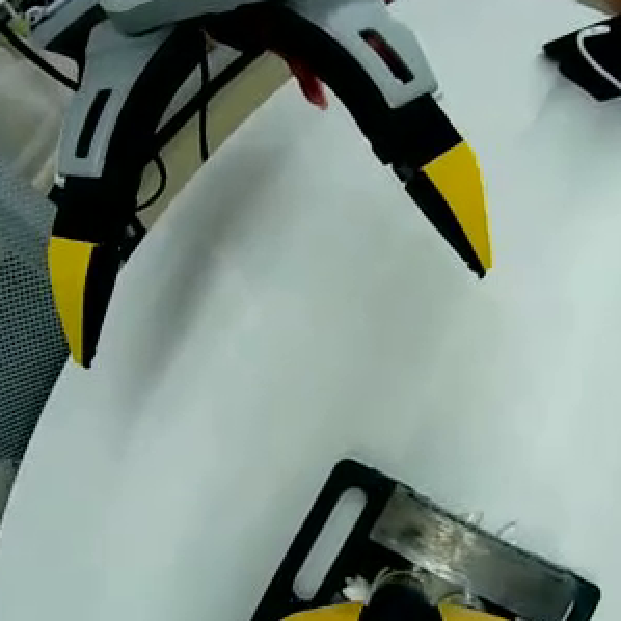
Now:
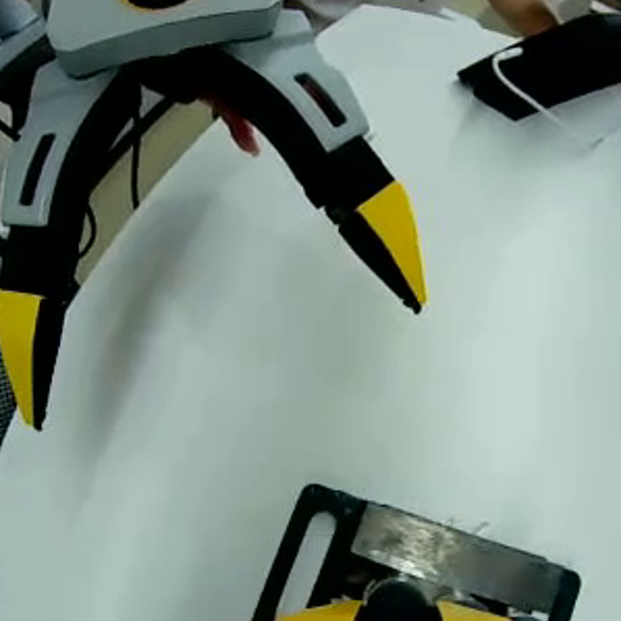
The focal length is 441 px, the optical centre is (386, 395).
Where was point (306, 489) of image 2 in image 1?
[340, 464]
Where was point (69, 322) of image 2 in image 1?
[124, 273]
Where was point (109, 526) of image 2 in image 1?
[147, 475]
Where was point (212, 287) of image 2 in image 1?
[272, 249]
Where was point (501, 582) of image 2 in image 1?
[513, 590]
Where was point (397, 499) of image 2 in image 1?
[430, 484]
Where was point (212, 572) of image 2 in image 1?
[240, 531]
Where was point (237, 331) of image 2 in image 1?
[292, 295]
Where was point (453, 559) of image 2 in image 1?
[469, 560]
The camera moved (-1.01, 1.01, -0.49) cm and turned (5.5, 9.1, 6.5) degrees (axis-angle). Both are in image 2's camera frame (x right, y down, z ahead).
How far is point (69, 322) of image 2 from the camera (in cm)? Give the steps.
Same point in image 1: (124, 273)
Lens distortion: too large to triangulate
Depth by eye ≈ 21.0 cm
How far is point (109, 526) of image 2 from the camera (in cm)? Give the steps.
Same point in image 1: (147, 475)
Lens distortion: too large to triangulate
Depth by eye ≈ 17.6 cm
